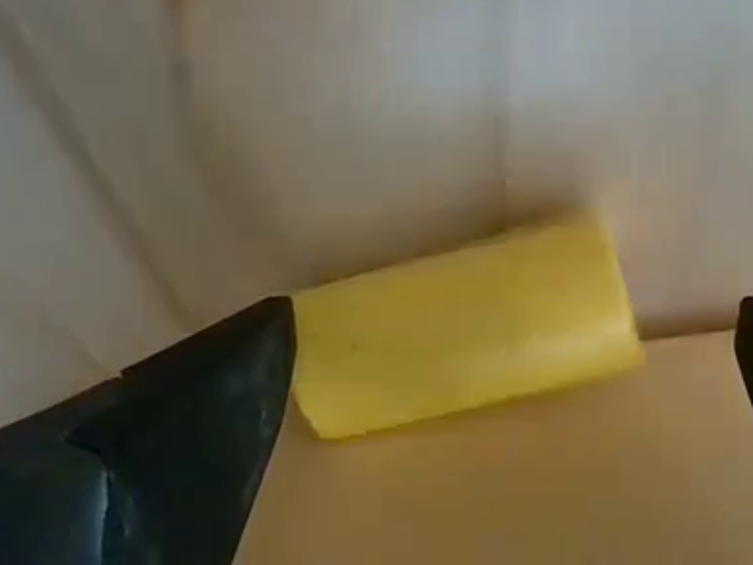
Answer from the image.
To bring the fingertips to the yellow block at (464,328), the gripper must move 0.8 cm to the left, 0.4 cm down and 0.6 cm forward.
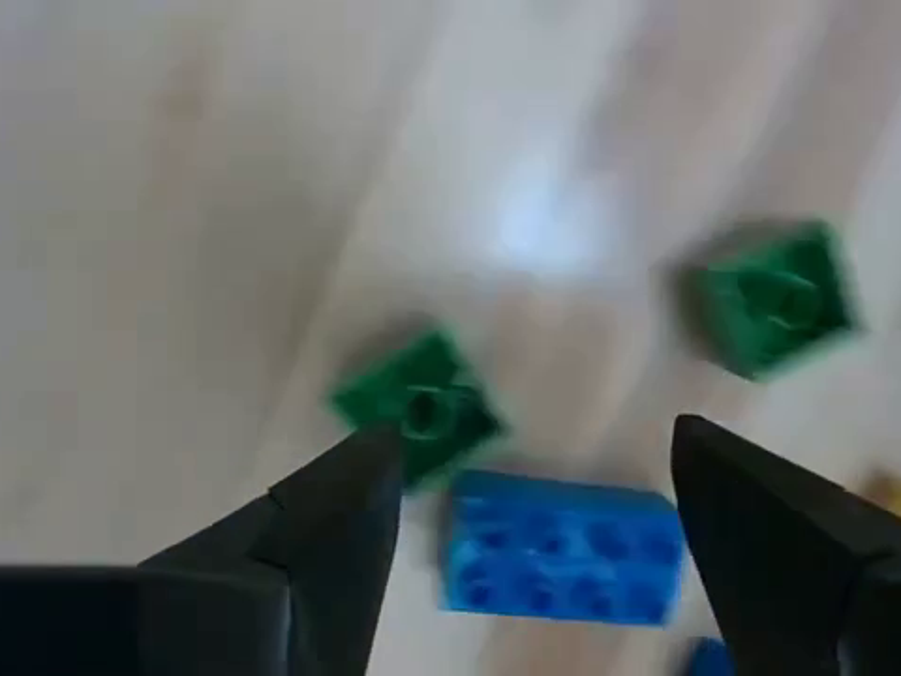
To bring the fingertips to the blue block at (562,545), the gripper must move 1.2 cm to the right, 4.8 cm down and 3.3 cm forward.
